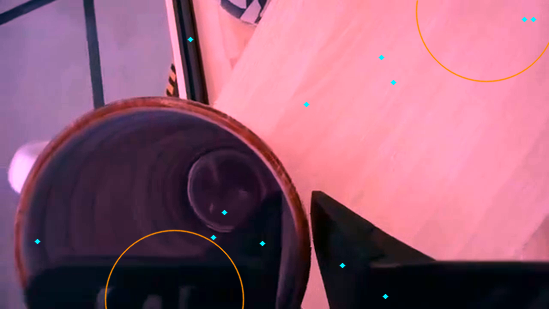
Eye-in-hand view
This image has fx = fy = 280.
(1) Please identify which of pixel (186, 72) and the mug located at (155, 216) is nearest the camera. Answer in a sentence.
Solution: The mug located at (155, 216) is closest.
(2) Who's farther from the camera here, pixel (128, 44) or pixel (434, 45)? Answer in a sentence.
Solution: I think pixel (128, 44).
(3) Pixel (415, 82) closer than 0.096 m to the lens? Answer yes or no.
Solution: no
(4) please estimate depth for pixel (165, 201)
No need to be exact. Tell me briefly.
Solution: 0.15 m.
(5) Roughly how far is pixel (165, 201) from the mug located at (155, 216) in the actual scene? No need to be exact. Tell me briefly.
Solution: roughly 0.01 m
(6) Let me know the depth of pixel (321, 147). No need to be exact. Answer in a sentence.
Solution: I'd say 0.17 m.
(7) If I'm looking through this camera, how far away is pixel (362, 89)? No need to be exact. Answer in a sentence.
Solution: That's 0.17 m.
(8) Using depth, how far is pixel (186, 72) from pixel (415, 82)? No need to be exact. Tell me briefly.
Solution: Looks like 0.28 m.
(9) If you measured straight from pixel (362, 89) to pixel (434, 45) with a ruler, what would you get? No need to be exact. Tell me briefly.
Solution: Around 0.04 m, point to point.
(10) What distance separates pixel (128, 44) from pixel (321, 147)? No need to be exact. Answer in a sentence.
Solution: It's about 1.77 m.
